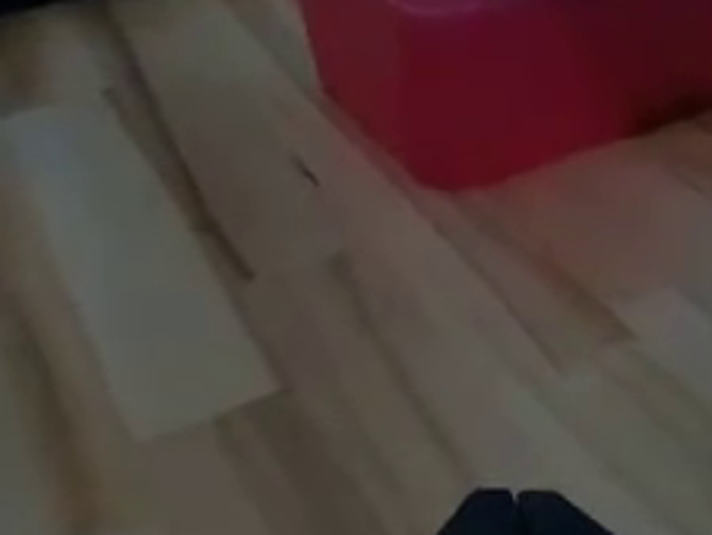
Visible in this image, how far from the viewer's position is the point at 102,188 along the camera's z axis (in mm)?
374

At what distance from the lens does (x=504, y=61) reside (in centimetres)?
33.1

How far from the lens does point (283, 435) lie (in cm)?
26.7

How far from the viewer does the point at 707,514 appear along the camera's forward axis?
23.4cm

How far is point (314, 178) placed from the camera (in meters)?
0.368

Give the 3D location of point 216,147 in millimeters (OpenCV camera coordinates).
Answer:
(-51, -44, 390)

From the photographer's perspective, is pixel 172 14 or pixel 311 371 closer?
pixel 311 371

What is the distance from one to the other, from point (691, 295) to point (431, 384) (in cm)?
8.5

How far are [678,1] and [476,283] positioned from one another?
0.123 meters

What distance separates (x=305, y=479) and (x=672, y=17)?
0.206 m

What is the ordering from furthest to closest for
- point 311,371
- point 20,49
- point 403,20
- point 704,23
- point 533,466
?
point 20,49, point 704,23, point 403,20, point 311,371, point 533,466

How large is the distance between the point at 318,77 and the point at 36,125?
0.369 ft

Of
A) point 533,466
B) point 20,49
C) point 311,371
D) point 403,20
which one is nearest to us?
point 533,466

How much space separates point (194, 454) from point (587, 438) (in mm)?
101

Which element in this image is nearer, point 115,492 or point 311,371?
point 115,492

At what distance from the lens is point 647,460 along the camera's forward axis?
248mm

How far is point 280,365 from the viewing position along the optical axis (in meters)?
0.289

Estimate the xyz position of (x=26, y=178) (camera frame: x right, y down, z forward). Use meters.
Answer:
(-0.119, -0.031, 0.384)

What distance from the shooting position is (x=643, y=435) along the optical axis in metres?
0.255

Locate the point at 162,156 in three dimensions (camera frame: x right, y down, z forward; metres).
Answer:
(-0.071, -0.040, 0.389)

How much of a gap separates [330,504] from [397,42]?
0.152 metres

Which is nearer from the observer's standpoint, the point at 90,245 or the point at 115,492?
the point at 115,492

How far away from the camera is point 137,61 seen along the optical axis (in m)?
0.455
